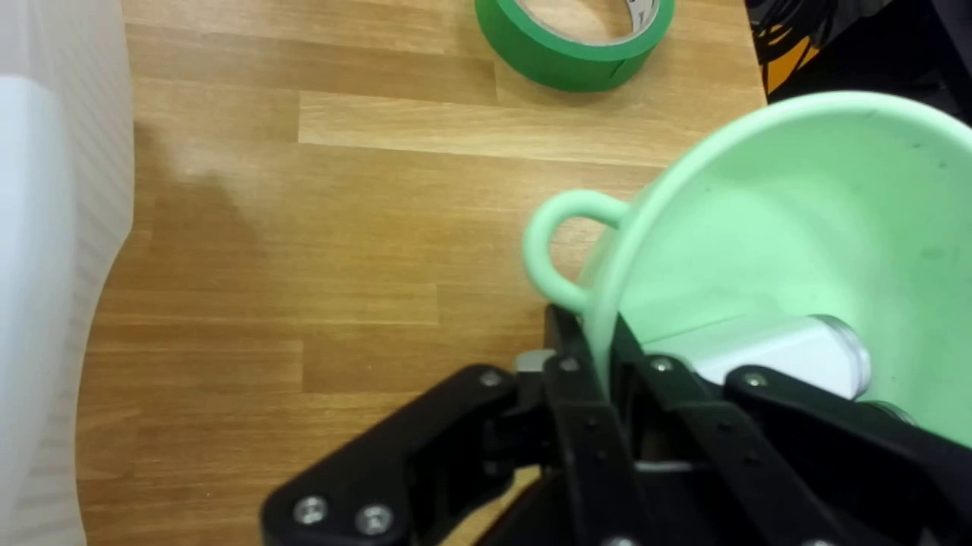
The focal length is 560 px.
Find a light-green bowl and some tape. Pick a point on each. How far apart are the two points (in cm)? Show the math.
Light-green bowl: pixel (805, 218), depth ≈ 19.0 cm
Tape: pixel (565, 63), depth ≈ 26.3 cm
Difference in the image plane ≈ 10.8 cm
Depth difference = 26.3 − 19.0 = 7.3 cm
Distance = √(difference in the image plane² + depth difference²) = √(10.8² + 7.3²) = 13.0 cm
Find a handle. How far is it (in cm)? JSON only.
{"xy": [579, 203], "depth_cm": 16.2}
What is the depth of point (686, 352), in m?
0.17
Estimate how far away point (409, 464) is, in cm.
9.4
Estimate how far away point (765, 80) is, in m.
0.57
